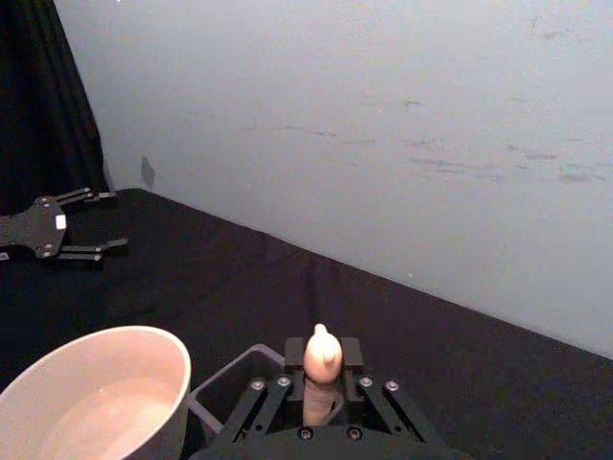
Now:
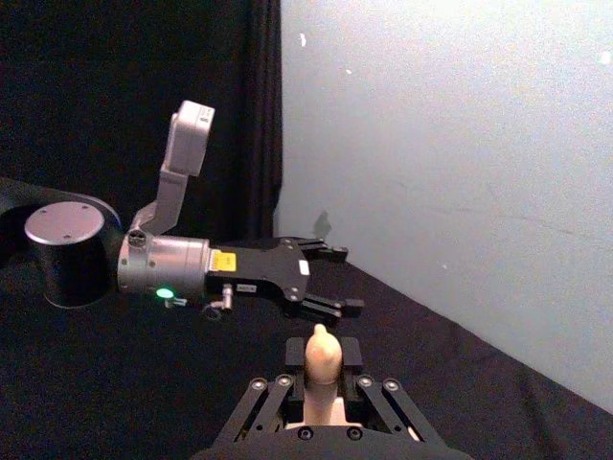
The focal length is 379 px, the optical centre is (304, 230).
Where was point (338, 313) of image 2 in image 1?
[98, 257]
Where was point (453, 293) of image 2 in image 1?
[262, 209]
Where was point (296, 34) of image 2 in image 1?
out of view
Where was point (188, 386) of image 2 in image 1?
out of view
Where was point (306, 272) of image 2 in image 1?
[62, 226]
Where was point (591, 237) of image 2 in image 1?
[336, 133]
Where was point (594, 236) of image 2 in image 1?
[337, 132]
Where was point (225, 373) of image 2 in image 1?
[25, 343]
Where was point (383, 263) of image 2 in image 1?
[205, 195]
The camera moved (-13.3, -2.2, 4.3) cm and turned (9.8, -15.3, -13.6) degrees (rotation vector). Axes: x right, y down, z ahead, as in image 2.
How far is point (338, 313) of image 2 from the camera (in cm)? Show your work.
Same point in image 1: (98, 257)
Lens distortion: small
With the camera's turn undone = (98, 257) rotated by (-9.8, 15.3, 13.6) degrees = (204, 283)
Parallax in x = 204 - 338 = -134 px
Pixels from centre = 204 - 304 = -100 px
Depth = (focal length · move right - pixels from centre · move ahead) / parallax = (379 · (-13.3) - (-100) · 4.3) / (-134) = (-5040.7 - (-430)) / (-134) = -4610.7 / (-134) = 34.4 cm
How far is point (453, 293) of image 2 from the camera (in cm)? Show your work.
Same point in image 1: (262, 209)
Lens distortion: small
With the camera's turn undone = (262, 209) rotated by (-9.8, 15.3, 13.6) degrees = (362, 277)
Parallax in x = 362 - 453 = -91 px
Pixels from centre = 362 - 304 = 58 px
Depth = (focal length · move right - pixels from centre · move ahead) / parallax = (379 · (-13.3) - 58 · 4.3) / (-91) = (-5040.7 - 249.4) / (-91) = -5290.1 / (-91) = 58.1 cm
